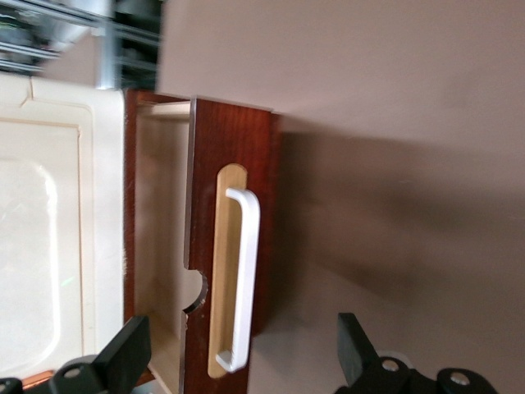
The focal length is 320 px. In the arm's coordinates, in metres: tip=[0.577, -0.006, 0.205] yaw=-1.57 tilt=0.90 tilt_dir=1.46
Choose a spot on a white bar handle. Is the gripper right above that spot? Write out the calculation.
White bar handle: pixel (244, 272)
Where the gripper would land: (421, 247)
Offset right in the image: about -0.076 m
Offset up in the image: about -0.012 m
Image right, in the arm's axes = (cos(yaw), sin(yaw)) = (cos(-1.57), sin(-1.57)) = (0.001, -1.000)
Image up, in the arm's axes = (-sin(yaw), cos(yaw)) = (1.000, 0.001)
Move = offset right * image right + offset up * image up = -0.076 * (0.001, -1.000) + (-0.012) * (1.000, 0.001) = (-0.012, 0.076) m
Target = tip + move = (0.577, -0.006) + (-0.012, 0.076) = (0.565, 0.070) m
Length of the move = sqrt((-0.012)^2 + 0.076^2) = 0.077 m
Lined up (within 0.02 m)? 0.077 >= 0.02, so no
